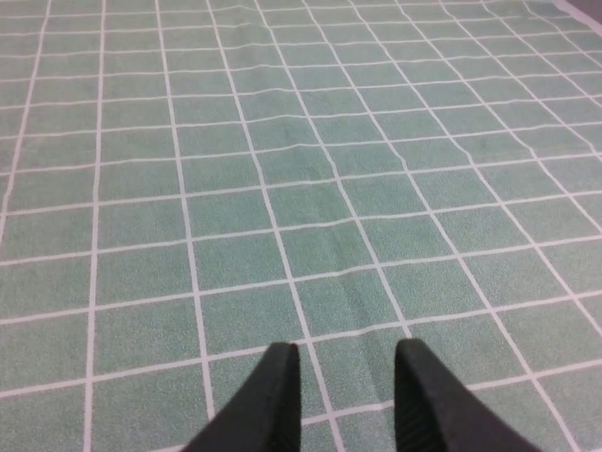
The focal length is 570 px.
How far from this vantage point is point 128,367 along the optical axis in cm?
25.3

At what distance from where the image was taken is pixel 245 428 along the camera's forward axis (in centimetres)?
8.2

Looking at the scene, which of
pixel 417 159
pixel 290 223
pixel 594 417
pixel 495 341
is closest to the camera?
pixel 594 417

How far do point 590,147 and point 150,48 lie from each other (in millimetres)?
358

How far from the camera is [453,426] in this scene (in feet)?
0.26

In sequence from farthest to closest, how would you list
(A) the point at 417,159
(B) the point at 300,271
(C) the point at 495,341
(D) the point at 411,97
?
(D) the point at 411,97 → (A) the point at 417,159 → (B) the point at 300,271 → (C) the point at 495,341

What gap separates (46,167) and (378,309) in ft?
0.73

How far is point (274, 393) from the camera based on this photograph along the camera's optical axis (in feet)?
0.30

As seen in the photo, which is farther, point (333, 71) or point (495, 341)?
point (333, 71)

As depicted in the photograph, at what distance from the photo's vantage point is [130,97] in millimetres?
426

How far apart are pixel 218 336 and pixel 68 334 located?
0.222 feet

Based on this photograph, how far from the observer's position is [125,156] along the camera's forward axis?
37.2cm

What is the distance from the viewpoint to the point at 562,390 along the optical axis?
0.25 metres

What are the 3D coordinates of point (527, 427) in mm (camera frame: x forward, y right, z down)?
(237, 96, 85)

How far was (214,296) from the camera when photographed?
0.29 meters

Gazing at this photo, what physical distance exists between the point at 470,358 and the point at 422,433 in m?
0.19

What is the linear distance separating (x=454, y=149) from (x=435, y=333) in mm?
168

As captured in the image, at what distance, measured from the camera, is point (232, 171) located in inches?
14.35

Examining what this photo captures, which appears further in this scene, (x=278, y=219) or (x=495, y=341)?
(x=278, y=219)

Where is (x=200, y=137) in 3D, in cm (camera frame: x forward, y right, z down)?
(39.1, -6.8, -6.0)

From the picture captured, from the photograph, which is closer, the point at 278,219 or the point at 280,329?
the point at 280,329

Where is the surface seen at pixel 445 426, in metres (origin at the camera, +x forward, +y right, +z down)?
(0.080, 0.021, 0.029)

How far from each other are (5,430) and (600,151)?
0.40 meters
